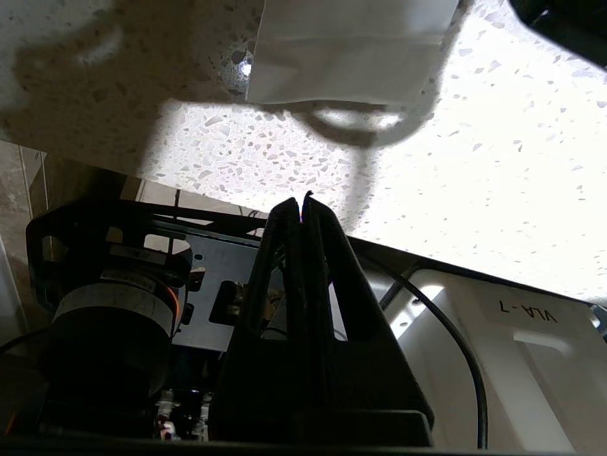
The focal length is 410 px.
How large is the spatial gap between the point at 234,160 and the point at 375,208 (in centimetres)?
7.3

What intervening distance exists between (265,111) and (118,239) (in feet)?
0.599

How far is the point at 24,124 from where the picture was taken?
0.157 metres

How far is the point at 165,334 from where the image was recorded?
0.286 m

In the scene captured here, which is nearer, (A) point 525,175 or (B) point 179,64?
(B) point 179,64

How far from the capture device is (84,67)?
0.139m

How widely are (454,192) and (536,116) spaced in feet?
0.153

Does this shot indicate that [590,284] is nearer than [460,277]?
Yes

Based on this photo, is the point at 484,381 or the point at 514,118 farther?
the point at 484,381

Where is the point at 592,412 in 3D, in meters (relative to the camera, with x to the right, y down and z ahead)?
(0.221, 0.142, 0.335)

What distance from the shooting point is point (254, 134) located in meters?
0.168

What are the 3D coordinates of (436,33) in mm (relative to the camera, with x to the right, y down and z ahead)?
(42, -62, 137)

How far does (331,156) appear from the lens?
0.178 metres

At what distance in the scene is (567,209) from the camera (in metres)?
0.211

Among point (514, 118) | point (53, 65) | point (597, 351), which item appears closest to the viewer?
point (53, 65)

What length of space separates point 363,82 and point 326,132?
25 millimetres

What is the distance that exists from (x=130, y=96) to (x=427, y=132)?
0.117 m

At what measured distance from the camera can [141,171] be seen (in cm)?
18.0

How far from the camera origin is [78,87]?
0.476 feet

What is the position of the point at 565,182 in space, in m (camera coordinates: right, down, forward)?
(0.117, -0.020, 0.196)

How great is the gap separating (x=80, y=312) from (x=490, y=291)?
0.330 metres

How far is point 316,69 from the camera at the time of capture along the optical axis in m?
0.147

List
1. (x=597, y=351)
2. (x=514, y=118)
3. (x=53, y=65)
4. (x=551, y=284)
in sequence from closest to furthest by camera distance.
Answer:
(x=53, y=65) → (x=514, y=118) → (x=551, y=284) → (x=597, y=351)
